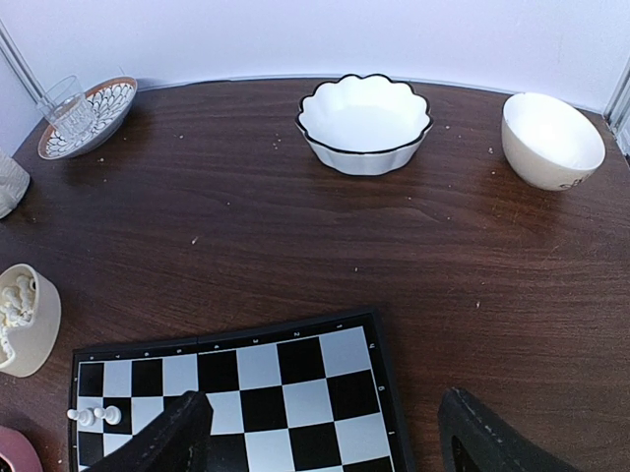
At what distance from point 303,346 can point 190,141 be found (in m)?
0.309

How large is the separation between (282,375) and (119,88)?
561mm

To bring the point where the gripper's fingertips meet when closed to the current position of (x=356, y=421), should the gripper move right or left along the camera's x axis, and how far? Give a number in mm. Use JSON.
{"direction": "right", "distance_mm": 23}

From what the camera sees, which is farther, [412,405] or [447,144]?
[447,144]

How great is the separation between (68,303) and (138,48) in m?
0.446

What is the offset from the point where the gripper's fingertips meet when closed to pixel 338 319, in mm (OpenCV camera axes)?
(12, 8, 149)

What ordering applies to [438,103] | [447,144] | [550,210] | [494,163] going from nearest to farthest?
[550,210] → [494,163] → [447,144] → [438,103]

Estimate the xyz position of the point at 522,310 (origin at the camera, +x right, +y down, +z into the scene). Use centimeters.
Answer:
(16.9, 6.4, 24.0)

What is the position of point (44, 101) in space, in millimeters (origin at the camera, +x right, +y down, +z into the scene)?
(-456, -218, 391)

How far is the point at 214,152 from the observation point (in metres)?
0.383

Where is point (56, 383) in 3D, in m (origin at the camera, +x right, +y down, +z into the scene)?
(-0.265, 0.152, 0.239)

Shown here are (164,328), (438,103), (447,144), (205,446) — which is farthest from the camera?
(438,103)

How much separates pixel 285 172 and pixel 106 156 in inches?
11.55

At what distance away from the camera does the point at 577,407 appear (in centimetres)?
18.6

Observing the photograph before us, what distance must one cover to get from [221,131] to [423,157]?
252mm

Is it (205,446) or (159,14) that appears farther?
(159,14)

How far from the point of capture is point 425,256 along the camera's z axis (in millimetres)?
279

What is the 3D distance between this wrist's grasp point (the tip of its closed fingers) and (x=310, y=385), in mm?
134

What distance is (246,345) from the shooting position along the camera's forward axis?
0.776 ft

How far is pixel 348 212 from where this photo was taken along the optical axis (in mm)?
312

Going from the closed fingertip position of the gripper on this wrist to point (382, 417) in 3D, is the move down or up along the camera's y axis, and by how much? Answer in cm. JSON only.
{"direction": "down", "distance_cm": 6.8}

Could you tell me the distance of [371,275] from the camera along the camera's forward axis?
0.903 ft

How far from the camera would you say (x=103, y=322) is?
10.80 inches

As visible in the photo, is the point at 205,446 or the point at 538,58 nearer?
the point at 205,446

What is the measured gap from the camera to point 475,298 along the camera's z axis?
252 millimetres

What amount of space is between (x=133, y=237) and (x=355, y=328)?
256 mm

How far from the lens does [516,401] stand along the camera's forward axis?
7.92 inches
